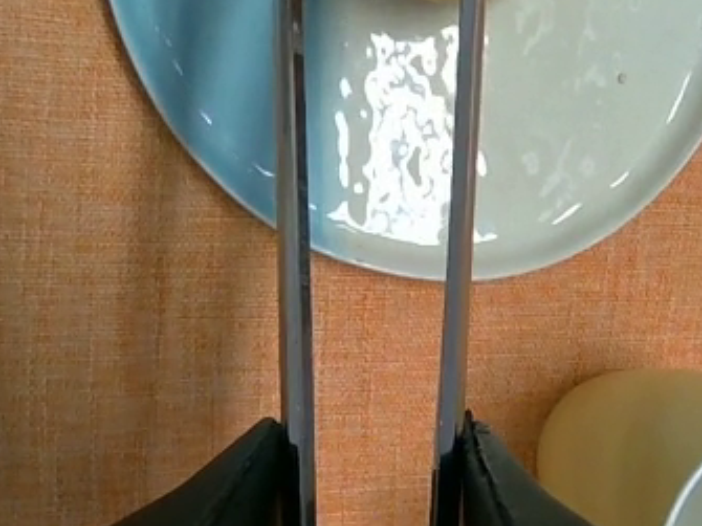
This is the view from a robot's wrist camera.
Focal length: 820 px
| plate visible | True. |
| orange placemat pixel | (51, 357) |
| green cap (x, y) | Not in this picture. |
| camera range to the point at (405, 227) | 0.266m. |
